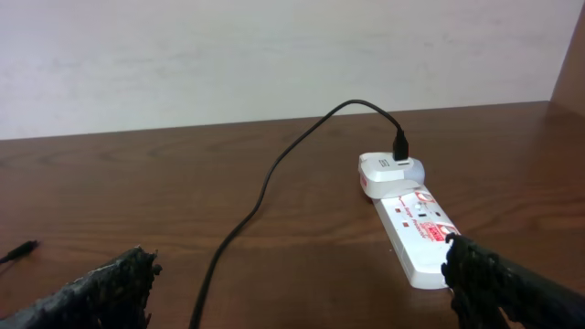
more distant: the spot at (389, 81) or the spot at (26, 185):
spot at (389, 81)
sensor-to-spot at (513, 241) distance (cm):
30.2
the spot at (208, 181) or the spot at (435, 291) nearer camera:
spot at (435, 291)
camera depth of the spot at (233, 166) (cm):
46.8
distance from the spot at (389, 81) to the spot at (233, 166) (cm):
35.7
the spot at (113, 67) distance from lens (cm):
55.9
